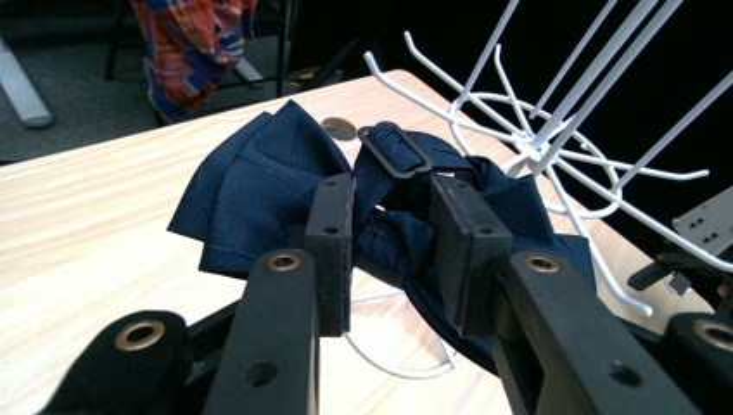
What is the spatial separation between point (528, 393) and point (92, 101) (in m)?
1.63

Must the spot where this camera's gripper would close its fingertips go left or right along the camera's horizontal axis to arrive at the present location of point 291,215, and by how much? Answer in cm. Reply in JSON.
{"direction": "left", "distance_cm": 3.3}

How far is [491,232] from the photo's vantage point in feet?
0.27

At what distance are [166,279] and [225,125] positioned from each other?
211 millimetres

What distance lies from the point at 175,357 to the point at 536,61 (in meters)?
1.14

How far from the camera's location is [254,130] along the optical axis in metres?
0.13

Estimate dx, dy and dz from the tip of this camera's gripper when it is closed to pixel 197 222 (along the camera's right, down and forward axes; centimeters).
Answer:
(-6.2, 0.3, 0.4)

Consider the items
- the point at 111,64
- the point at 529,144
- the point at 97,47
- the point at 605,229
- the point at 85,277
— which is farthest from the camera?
the point at 97,47

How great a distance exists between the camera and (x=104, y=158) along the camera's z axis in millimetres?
360

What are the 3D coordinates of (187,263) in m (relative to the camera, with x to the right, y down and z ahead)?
(-0.151, 0.047, 0.316)

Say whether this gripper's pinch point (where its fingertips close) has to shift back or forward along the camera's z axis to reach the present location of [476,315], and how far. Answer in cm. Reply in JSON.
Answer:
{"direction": "back", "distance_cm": 2.7}

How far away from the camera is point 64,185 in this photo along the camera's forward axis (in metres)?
0.33

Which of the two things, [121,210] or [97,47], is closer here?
[121,210]

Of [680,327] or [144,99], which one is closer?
[680,327]

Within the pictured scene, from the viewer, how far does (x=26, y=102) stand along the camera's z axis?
3.810 ft

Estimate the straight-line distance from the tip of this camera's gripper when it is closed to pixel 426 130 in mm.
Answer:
486

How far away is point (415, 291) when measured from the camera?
106 mm

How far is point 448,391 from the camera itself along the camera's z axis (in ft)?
1.03

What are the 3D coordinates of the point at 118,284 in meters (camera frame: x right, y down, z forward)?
(-0.191, 0.059, 0.287)

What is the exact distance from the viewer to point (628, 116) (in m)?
0.89

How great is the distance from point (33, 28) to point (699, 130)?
2.18m

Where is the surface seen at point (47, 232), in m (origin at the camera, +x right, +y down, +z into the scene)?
(-0.254, 0.020, 0.296)

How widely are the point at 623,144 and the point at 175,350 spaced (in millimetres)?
1098

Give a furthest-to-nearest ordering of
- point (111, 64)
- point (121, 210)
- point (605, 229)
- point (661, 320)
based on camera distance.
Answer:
1. point (111, 64)
2. point (605, 229)
3. point (661, 320)
4. point (121, 210)

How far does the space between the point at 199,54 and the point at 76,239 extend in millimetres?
766

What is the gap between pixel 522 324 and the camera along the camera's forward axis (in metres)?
0.07

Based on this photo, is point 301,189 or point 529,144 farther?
point 529,144
